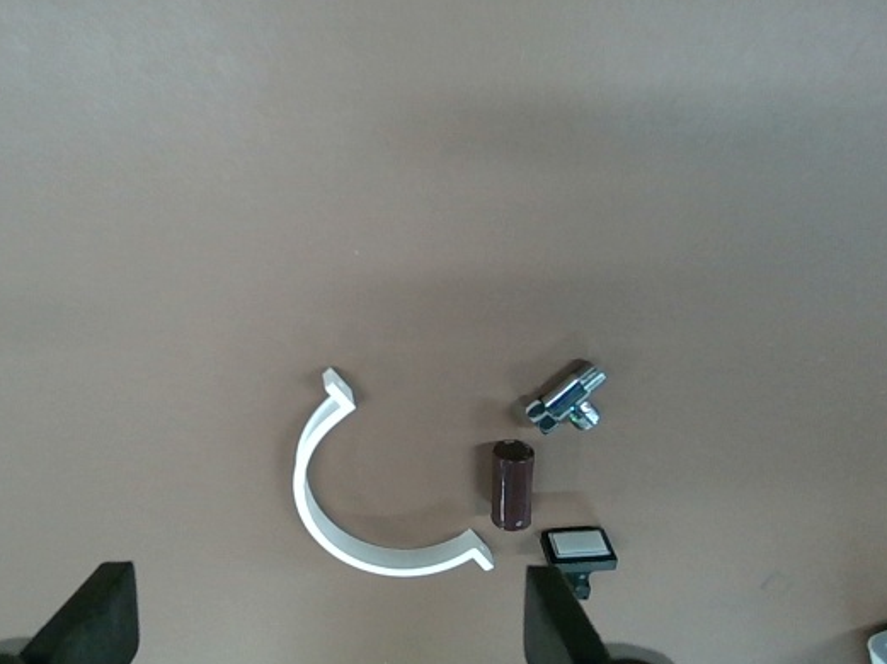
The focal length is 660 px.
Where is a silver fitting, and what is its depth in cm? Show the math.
Pixel: (564, 404)
Opposite edges: (542, 431), (605, 379)
Apparent span = sqrt((605 - 542)**2 + (431 - 379)**2) = 82 px
Actual span ~ 5.6 cm
Distance = focal length * actual span / apparent span = 660 * 5.6 / 82 = 45.1 cm
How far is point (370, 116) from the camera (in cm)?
39.7
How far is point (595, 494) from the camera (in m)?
0.51
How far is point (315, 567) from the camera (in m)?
0.52
